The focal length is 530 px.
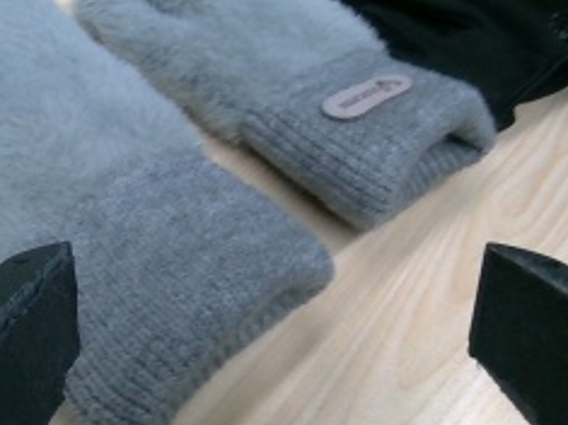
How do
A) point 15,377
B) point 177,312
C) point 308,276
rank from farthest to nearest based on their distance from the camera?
point 308,276, point 177,312, point 15,377

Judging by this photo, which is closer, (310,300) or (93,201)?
(93,201)

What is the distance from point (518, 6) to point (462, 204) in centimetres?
13.9

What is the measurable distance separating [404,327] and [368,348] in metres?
0.02

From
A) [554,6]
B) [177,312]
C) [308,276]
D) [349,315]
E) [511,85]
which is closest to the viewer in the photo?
[177,312]

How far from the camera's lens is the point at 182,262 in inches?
5.33

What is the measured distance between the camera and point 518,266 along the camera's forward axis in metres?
0.09

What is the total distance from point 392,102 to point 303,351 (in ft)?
0.30

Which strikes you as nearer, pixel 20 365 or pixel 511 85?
pixel 20 365

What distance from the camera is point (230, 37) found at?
0.688ft

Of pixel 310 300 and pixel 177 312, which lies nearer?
pixel 177 312

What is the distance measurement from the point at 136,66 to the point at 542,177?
0.584 ft

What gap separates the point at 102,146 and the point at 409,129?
100 millimetres

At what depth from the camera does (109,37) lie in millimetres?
219

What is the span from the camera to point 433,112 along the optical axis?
18.8cm

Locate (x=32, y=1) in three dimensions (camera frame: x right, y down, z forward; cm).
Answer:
(-9.7, -8.2, 19.5)

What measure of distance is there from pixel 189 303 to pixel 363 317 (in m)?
0.07

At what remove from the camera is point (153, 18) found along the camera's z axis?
0.22 meters

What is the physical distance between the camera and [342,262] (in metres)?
0.18

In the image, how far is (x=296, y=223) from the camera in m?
0.16

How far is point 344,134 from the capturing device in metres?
0.18

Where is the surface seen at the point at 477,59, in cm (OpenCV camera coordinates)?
(9.1, -7.2, 26.2)

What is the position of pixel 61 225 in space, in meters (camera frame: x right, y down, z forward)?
(-0.061, 0.004, 0.138)
